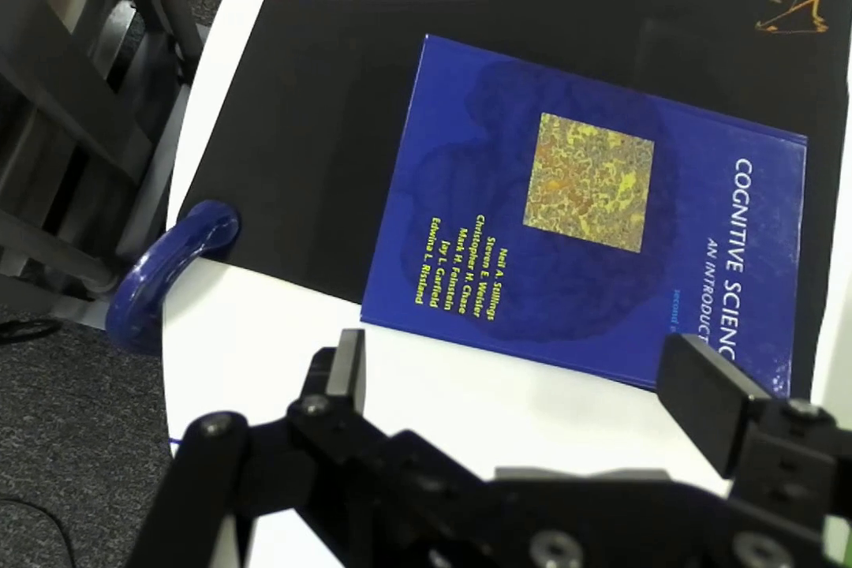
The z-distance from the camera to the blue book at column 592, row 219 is 32 cm.
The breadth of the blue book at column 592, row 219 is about 25 cm.
